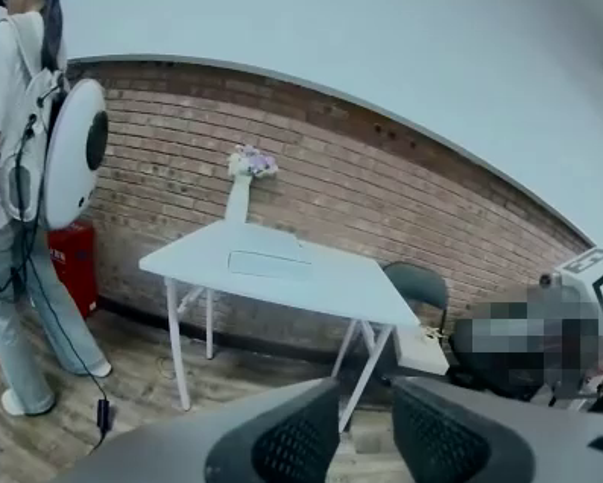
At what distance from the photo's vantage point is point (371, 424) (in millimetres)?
938

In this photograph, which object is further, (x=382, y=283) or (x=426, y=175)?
(x=426, y=175)

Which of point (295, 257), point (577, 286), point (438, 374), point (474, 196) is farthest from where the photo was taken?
point (474, 196)

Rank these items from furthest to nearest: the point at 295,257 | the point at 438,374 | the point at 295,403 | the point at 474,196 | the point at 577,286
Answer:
the point at 474,196 → the point at 438,374 → the point at 295,257 → the point at 577,286 → the point at 295,403

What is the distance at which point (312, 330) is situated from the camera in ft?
4.306

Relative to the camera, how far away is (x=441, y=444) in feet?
0.164

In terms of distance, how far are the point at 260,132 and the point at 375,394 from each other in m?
1.548

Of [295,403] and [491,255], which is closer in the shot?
[295,403]

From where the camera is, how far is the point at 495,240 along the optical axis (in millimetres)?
1097

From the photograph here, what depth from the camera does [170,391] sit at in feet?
3.186

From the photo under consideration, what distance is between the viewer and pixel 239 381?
3.705ft

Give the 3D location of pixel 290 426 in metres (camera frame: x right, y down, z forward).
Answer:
(-0.008, 0.067, 0.072)

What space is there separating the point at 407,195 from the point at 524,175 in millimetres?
699

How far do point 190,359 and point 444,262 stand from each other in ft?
5.106

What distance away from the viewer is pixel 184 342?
1.303 m

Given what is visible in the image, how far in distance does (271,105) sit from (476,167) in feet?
3.665

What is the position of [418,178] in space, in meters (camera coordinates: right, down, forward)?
(0.582, -0.339, 1.061)

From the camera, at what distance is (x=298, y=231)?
1.163 metres

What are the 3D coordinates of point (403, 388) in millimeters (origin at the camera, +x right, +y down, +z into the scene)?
(42, 66, 83)

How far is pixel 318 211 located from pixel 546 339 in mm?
1047

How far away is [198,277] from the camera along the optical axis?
59.0cm

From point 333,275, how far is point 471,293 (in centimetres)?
106.4

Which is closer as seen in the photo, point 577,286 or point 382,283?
point 577,286
